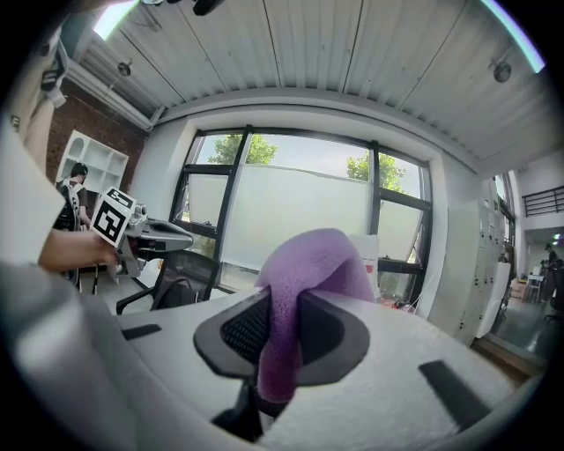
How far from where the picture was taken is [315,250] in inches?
3.89

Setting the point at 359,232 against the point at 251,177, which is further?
the point at 251,177

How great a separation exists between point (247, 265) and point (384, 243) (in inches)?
66.55

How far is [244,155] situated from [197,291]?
1.61 m

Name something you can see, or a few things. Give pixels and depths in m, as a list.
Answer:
- cloth (313,263): 0.095 m

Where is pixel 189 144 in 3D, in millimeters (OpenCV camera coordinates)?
(-1483, -1230, 1654)

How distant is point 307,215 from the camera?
1497 mm

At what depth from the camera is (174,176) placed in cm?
156.4

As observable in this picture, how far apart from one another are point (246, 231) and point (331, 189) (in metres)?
1.13

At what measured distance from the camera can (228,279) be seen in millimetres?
1570

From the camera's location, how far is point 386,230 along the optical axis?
1369mm

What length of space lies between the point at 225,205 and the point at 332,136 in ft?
5.36

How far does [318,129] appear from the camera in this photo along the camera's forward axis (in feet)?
4.87

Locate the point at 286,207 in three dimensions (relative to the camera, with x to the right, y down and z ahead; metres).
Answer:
(0.039, -0.172, 1.534)

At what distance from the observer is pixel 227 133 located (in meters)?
1.73

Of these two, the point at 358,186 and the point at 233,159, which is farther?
the point at 233,159

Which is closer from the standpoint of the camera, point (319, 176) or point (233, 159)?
point (319, 176)

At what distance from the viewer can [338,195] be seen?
146.7cm
